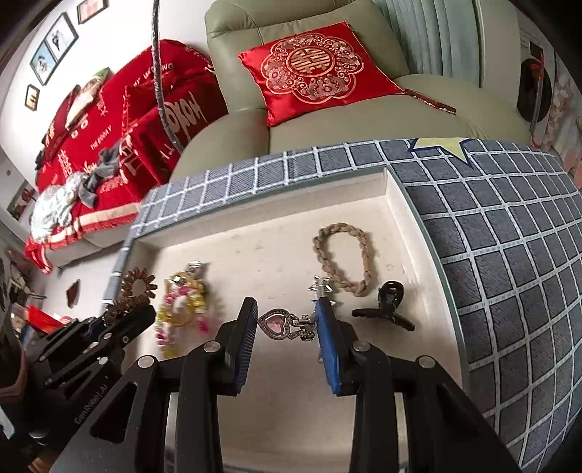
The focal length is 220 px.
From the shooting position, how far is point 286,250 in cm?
19.0

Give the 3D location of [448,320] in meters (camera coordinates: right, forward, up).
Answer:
(0.096, 0.101, -0.042)

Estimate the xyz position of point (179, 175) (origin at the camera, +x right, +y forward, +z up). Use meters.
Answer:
(-0.238, 0.445, 0.163)

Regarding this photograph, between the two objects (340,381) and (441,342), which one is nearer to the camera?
(340,381)

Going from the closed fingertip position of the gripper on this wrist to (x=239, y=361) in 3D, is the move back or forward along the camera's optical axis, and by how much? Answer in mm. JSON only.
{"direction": "back", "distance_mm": 58}

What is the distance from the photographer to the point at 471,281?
12.8 centimetres

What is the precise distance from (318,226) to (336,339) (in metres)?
0.128

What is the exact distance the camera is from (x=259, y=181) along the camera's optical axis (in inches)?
10.33

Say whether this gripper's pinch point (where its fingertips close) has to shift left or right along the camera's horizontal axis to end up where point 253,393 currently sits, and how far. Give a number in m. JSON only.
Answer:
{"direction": "left", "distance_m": 0.023}

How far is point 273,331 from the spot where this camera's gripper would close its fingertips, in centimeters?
1.6

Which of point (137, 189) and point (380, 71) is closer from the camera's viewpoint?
point (380, 71)

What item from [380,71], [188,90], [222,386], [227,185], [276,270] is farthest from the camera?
[188,90]

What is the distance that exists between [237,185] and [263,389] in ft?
0.751

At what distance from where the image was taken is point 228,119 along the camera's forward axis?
58.1cm

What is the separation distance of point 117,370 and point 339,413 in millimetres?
147

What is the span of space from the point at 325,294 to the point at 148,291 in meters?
0.139

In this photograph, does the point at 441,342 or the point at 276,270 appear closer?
the point at 441,342

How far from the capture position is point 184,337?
0.172 meters

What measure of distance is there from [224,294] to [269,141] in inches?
18.37

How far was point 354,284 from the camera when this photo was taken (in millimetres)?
154

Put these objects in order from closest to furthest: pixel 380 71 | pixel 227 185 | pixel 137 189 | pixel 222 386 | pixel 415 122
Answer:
pixel 222 386, pixel 227 185, pixel 415 122, pixel 380 71, pixel 137 189

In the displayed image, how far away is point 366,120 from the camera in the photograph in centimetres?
42.4

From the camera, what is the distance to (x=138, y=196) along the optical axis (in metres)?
0.672

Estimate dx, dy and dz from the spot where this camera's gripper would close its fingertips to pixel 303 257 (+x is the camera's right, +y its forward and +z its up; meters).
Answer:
(0.014, 0.052, 0.029)

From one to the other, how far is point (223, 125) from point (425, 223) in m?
0.588

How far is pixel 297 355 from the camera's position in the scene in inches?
5.57

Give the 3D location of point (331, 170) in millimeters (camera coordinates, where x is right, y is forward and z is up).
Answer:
(51, 236, 87)
